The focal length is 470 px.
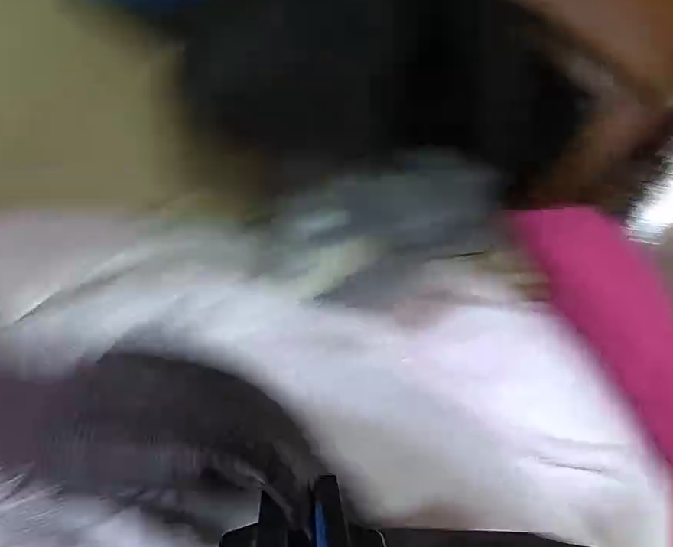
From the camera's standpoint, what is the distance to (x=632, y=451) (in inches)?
18.42

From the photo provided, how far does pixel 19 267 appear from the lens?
0.661ft

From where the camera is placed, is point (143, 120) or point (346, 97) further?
point (346, 97)

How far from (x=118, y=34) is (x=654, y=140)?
826 millimetres

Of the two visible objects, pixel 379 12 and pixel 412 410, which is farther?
pixel 412 410

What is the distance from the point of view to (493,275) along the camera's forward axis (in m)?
0.444

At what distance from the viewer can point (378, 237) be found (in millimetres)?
411

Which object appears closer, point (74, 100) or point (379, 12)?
point (74, 100)

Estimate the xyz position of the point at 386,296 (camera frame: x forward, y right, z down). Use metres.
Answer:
(0.413, 0.044, 0.020)

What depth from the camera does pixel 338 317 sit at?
380 mm

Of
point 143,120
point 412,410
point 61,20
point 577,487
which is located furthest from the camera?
point 577,487

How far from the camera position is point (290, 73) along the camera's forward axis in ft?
0.898

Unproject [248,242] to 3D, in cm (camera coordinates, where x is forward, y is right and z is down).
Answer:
(34.1, -6.4, -2.3)

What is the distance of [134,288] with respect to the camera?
0.255 meters

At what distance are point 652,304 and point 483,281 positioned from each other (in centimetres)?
25.9

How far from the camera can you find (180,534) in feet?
0.556

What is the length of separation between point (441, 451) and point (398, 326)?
4.63 inches

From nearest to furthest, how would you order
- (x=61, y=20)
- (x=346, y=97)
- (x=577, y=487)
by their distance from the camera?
1. (x=61, y=20)
2. (x=346, y=97)
3. (x=577, y=487)

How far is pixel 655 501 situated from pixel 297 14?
628 mm

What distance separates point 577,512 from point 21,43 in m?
0.595

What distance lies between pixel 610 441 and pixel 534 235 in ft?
0.861

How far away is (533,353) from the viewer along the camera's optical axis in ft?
1.675

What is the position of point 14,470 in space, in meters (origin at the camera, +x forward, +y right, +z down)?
(0.149, -0.134, 0.076)
